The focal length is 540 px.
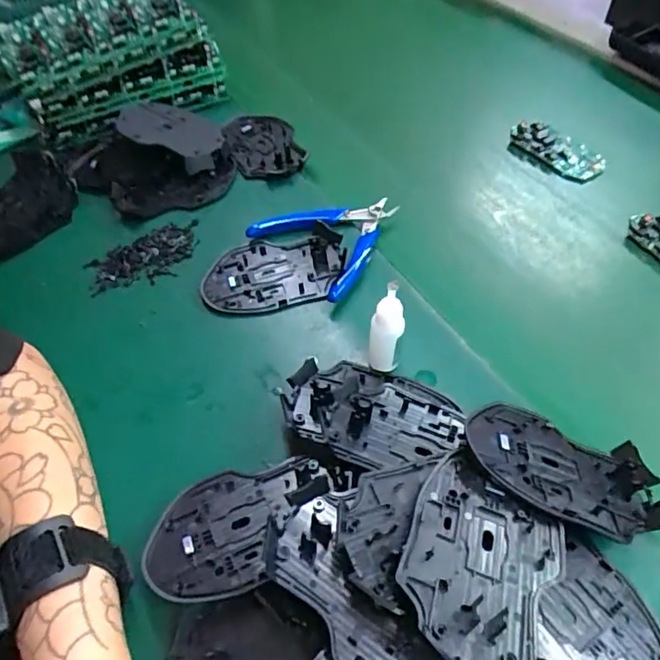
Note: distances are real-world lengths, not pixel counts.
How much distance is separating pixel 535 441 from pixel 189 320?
26.5cm

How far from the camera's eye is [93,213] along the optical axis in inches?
20.18

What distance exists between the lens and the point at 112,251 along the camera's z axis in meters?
0.467

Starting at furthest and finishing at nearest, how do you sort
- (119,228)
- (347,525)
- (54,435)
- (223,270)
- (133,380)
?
(119,228)
(223,270)
(133,380)
(54,435)
(347,525)

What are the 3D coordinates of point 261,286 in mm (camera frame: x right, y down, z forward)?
(-55, -35, 428)

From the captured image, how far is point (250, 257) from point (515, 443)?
0.257 metres

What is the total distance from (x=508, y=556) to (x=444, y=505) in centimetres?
3.8

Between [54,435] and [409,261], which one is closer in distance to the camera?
[54,435]

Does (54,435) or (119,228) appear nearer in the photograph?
(54,435)

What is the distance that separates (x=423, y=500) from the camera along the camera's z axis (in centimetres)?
28.0

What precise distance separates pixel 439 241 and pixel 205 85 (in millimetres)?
325

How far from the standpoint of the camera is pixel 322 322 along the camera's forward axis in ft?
1.336

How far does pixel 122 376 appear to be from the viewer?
0.397 m

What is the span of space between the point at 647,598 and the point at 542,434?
0.320ft

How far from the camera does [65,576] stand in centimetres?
25.5

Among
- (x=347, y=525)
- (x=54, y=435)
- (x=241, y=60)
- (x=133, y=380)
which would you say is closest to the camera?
(x=347, y=525)

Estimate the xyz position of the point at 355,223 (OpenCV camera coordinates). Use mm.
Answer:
(22, -93, 469)

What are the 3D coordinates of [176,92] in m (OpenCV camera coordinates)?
(-0.166, -0.258, 0.581)

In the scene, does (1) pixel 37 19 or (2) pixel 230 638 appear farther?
(1) pixel 37 19

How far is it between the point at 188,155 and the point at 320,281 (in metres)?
0.188

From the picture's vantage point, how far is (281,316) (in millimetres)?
413

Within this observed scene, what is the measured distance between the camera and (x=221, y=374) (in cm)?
38.6

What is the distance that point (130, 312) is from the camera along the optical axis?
0.428m
